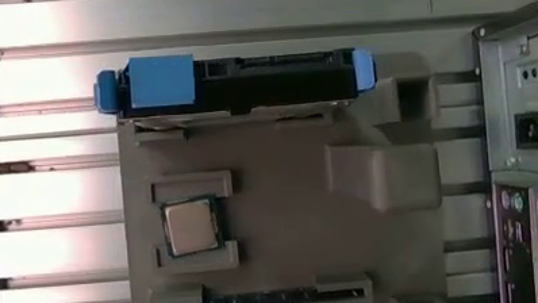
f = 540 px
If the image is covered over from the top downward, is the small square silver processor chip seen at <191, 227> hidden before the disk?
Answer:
no
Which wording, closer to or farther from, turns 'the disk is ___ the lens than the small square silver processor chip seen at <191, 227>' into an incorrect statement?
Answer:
farther from
